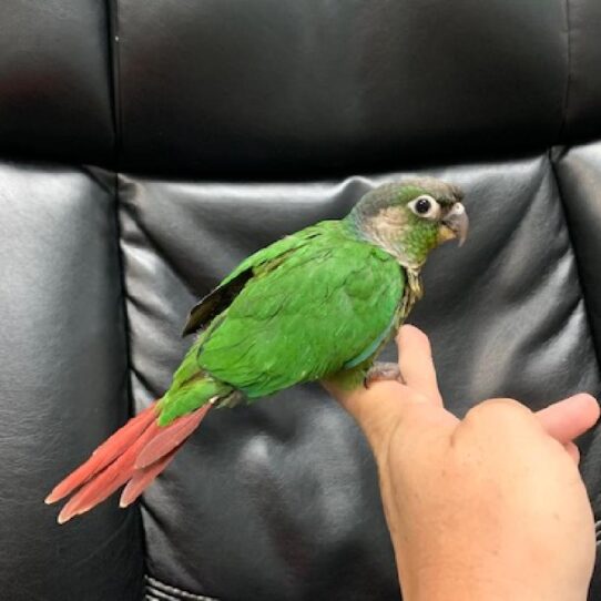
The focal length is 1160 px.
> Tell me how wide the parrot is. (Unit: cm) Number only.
7.1
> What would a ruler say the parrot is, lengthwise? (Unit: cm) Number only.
23.0
